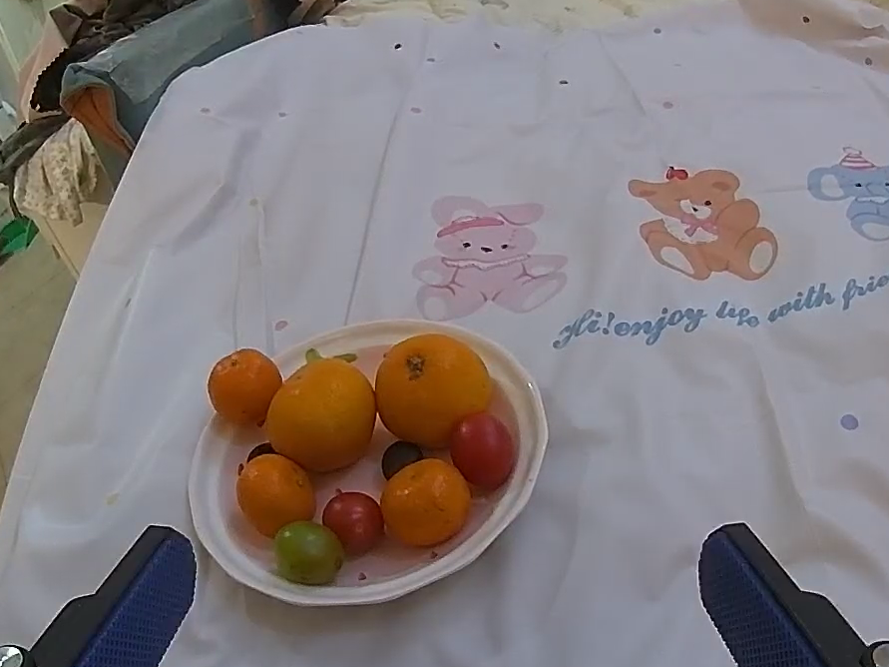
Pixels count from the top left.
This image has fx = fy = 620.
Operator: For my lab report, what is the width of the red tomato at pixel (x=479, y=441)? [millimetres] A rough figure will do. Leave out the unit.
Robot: 31
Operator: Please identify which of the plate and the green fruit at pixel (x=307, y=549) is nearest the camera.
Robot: green fruit
